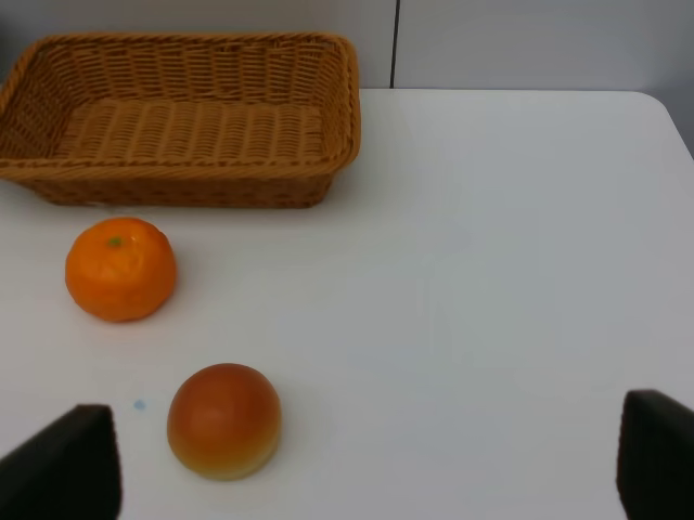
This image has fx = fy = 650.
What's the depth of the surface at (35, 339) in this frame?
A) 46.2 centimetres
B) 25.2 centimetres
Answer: A)
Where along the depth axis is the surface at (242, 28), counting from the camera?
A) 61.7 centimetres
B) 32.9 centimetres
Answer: A)
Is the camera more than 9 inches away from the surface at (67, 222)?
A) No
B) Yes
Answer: B)
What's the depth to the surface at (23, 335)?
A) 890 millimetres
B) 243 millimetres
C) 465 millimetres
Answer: C)
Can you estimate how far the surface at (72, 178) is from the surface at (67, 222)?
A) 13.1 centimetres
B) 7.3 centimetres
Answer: B)
